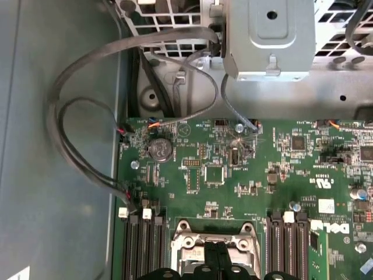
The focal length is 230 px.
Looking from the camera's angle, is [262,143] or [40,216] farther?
[262,143]

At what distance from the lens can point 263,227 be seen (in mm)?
199

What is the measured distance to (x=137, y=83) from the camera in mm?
240

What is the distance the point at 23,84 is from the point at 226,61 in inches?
4.43

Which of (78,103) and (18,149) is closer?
(18,149)

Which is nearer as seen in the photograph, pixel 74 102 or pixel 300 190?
pixel 74 102

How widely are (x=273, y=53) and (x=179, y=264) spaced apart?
7.02 inches

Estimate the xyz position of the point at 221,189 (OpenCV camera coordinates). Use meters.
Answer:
(0.031, 0.041, 0.205)

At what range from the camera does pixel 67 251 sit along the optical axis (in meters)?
0.141

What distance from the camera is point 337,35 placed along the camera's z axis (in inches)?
7.26

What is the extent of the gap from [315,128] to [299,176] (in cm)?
4.6

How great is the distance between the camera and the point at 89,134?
16.7 centimetres

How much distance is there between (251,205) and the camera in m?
0.202

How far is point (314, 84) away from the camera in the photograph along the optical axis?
0.223 m

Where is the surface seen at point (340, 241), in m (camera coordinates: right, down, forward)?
(0.130, 0.083, 0.193)

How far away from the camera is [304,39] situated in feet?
0.429

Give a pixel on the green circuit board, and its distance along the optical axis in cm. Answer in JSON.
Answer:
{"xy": [233, 175], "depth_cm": 20.6}

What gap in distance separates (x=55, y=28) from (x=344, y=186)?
0.241 metres
